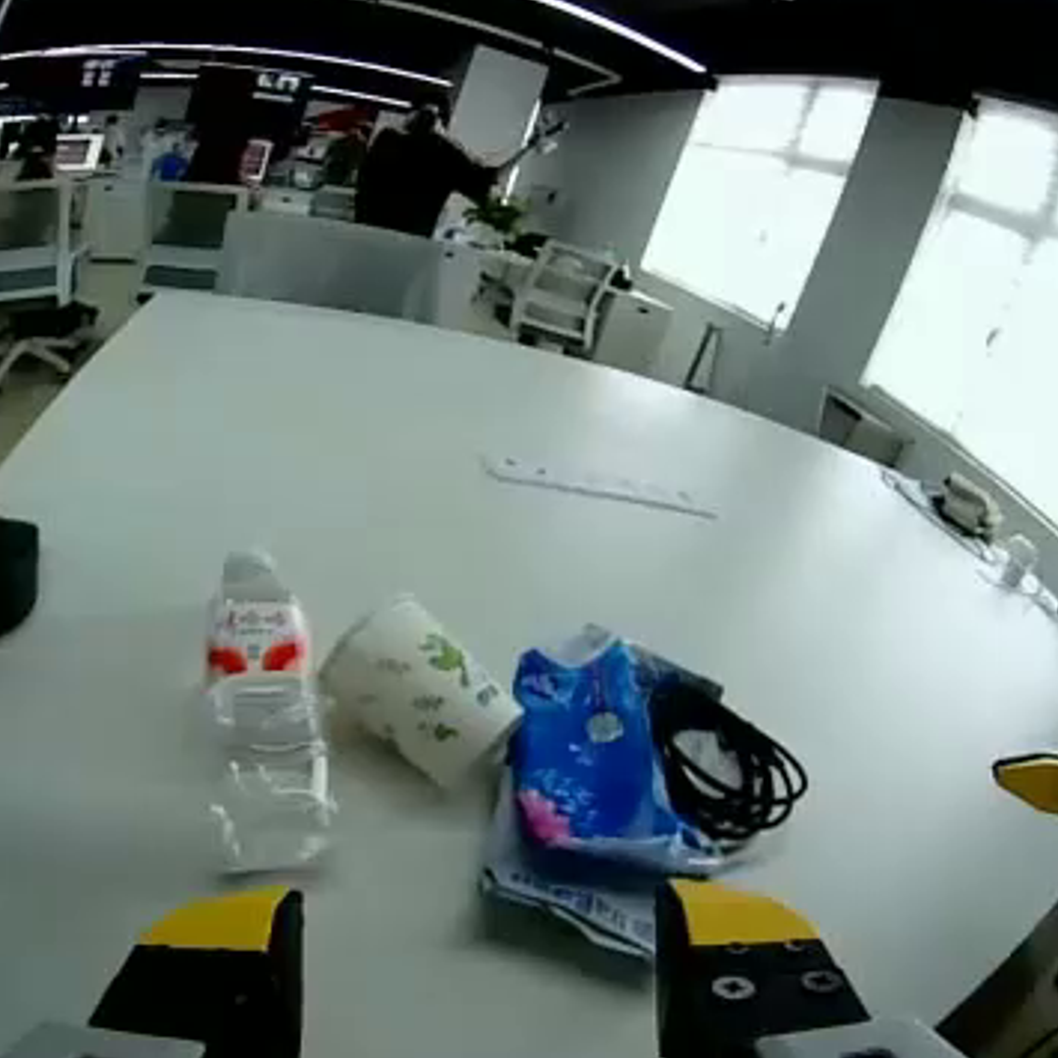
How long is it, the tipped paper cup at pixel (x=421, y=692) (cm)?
8.3 cm
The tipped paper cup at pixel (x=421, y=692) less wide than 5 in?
yes
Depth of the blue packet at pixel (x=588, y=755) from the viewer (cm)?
31.3 cm
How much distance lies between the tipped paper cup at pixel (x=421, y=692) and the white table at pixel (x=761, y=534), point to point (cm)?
58.4 cm
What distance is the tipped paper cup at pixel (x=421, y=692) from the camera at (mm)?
271 mm
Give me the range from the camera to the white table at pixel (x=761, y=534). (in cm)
70.7 cm
